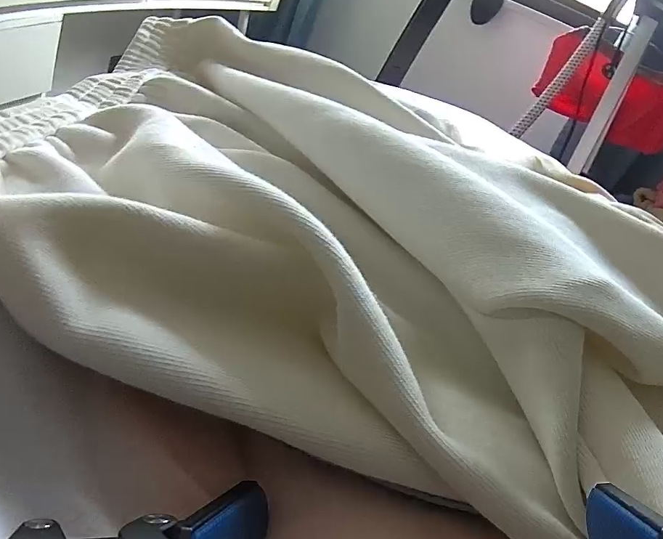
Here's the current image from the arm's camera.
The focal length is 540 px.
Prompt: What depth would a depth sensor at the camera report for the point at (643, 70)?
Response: Approx. 1.037m

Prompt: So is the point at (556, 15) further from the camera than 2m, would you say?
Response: Nope

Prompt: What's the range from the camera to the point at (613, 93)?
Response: Approx. 0.931m

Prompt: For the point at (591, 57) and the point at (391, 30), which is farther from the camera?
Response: The point at (391, 30)

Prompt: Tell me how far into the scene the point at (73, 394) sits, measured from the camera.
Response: Approx. 0.149m

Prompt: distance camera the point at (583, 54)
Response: Approx. 0.991m

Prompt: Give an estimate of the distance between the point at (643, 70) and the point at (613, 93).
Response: Approx. 0.215m

